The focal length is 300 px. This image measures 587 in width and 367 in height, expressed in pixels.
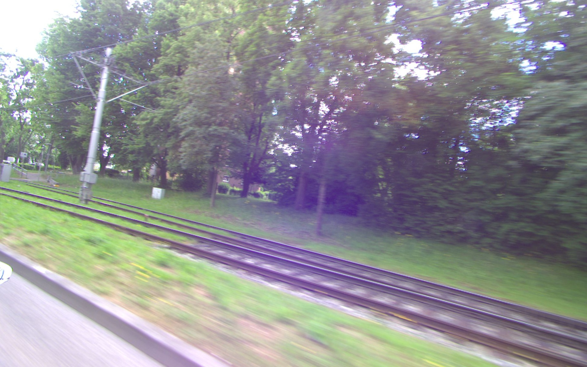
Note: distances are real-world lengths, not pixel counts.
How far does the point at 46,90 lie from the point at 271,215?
3245 centimetres

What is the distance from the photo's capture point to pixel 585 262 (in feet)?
39.2

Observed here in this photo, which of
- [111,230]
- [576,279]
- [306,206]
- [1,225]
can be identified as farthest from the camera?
[306,206]

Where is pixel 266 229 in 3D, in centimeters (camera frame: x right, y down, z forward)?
(-147, 186, 1546)

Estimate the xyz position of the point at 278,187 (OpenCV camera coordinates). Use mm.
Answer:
(-1369, -310, 25130)

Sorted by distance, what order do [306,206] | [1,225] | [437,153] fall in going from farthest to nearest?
[306,206], [437,153], [1,225]

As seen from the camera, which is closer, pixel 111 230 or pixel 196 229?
pixel 111 230

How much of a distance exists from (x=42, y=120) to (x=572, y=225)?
158ft

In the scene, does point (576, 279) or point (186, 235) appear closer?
point (186, 235)

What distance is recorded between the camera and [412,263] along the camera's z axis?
1149 cm

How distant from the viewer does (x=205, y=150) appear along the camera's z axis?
1807cm

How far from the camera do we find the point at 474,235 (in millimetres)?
13952

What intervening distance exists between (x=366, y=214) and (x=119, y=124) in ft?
78.7

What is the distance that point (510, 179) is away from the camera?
44.8 feet

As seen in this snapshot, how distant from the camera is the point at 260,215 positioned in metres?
18.2

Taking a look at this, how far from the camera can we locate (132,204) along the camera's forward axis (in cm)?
1985

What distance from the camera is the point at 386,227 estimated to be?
16.4 meters

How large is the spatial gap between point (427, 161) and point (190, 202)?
15786mm

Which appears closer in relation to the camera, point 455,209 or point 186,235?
point 186,235

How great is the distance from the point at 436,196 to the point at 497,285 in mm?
5085

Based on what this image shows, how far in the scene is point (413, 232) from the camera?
15.6 m

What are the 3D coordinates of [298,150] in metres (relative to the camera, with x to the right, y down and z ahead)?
(0.17, -1.90, 14.27)

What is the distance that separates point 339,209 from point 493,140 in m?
10.6
